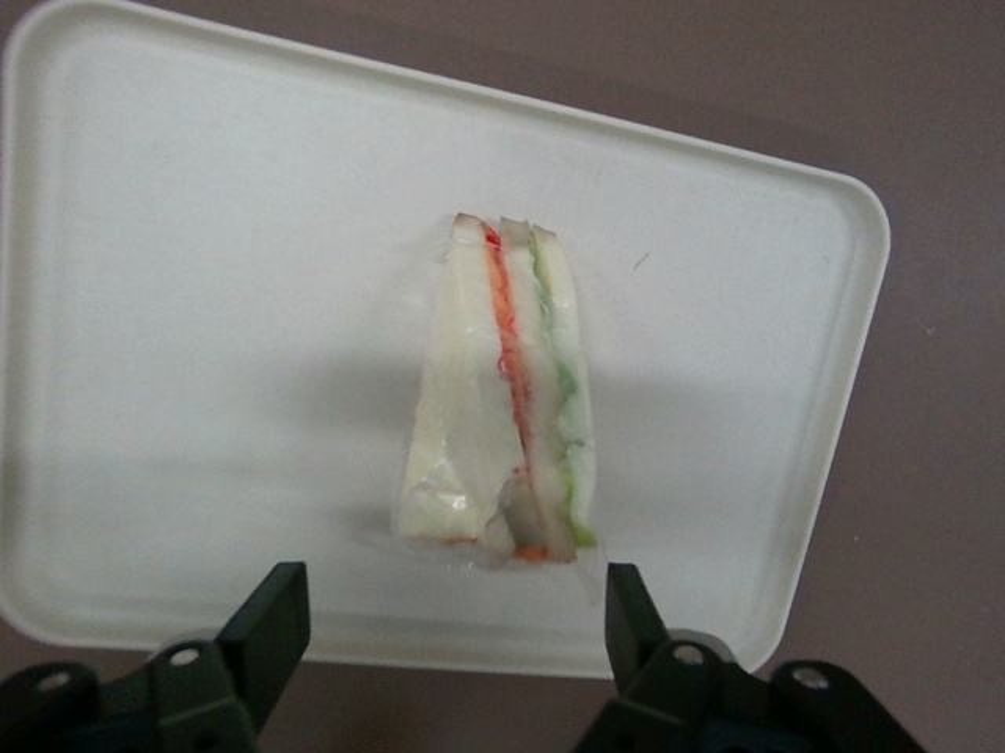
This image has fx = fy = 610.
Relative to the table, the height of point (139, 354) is 0 centimeters.
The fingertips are 13 centimeters off the table.
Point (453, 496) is 6 centimeters above the table.
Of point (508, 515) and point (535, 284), point (508, 515) is higher.
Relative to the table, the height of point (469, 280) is 5 centimeters.
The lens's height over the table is 28 centimeters.
